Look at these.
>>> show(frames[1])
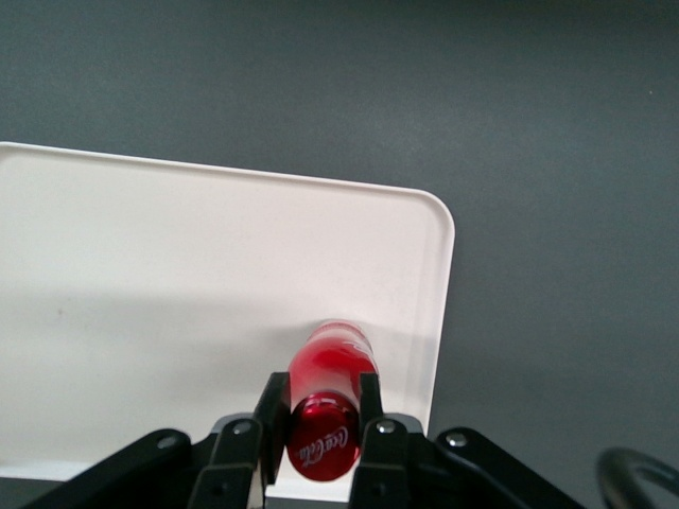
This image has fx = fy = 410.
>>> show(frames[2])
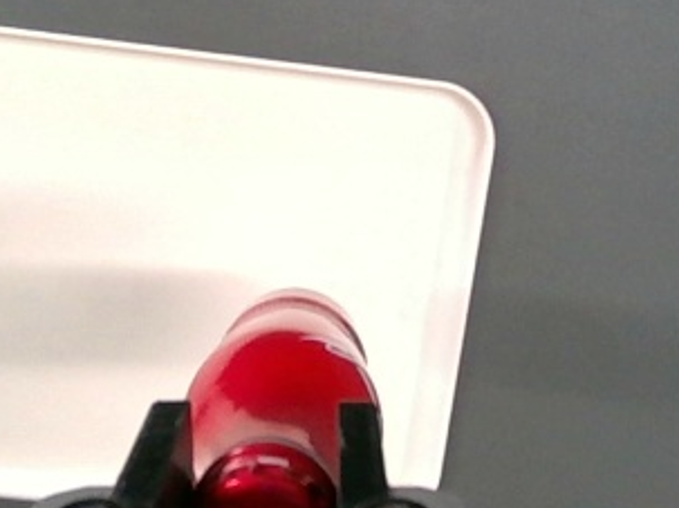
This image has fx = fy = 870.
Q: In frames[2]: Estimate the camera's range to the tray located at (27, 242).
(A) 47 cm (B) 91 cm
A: (A)
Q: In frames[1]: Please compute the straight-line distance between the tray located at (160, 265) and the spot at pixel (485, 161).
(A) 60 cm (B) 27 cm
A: (B)
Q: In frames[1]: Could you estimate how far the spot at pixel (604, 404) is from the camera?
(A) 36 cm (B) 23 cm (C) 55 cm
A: (A)
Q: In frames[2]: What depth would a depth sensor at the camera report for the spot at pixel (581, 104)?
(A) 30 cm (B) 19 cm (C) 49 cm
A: (C)
